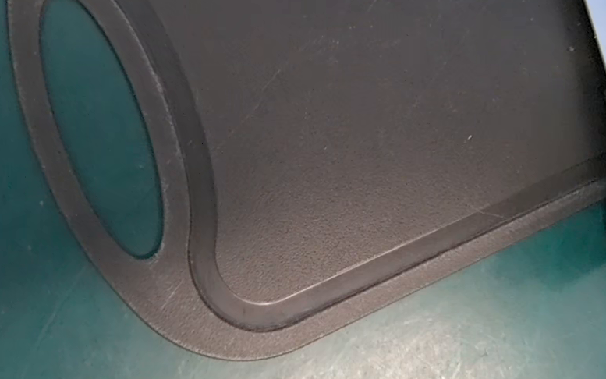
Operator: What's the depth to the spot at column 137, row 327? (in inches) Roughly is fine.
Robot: The camera is 8 in from the spot at column 137, row 327.
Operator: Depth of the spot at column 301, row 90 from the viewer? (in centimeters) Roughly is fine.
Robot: Its depth is about 21 cm.
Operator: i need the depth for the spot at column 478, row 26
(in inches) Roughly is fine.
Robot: It's roughly 9 in from the lens.
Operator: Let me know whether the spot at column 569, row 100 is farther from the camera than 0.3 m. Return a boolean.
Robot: False
